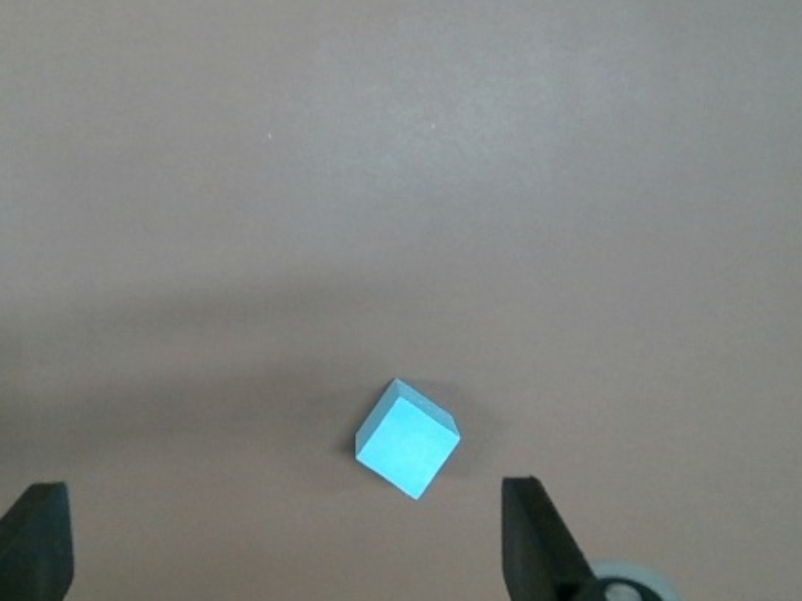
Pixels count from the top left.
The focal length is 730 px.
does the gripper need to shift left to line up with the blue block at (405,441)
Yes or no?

no

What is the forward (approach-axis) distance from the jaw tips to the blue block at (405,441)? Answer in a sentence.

For the fingertips to be even with the blue block at (405,441), the arm must advance 38.4 centimetres.

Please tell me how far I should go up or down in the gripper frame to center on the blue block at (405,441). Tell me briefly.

Go 15.5 centimetres down.

